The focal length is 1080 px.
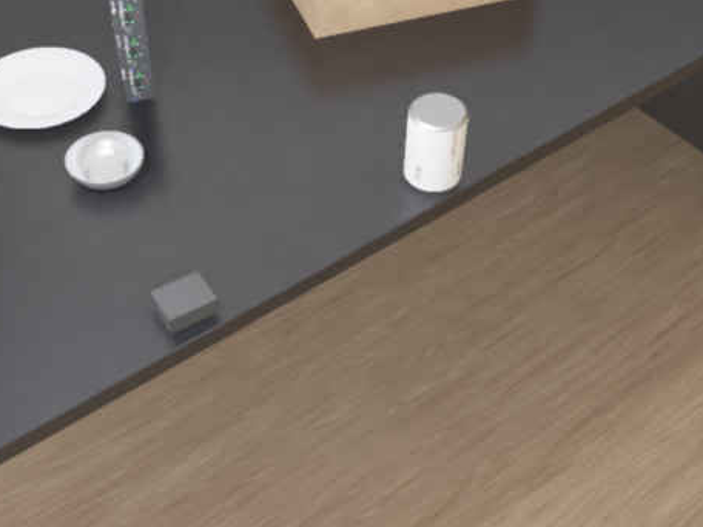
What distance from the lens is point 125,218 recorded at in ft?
4.399

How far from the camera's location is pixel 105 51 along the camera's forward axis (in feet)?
5.141

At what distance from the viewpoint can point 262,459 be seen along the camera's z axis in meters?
2.068

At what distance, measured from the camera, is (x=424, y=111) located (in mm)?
1322

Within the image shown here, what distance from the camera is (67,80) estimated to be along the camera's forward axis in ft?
4.963

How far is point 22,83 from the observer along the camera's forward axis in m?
1.506

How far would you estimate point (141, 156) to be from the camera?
4.500 ft

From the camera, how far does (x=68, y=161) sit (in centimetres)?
136.8

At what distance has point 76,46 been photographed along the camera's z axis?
5.160 feet
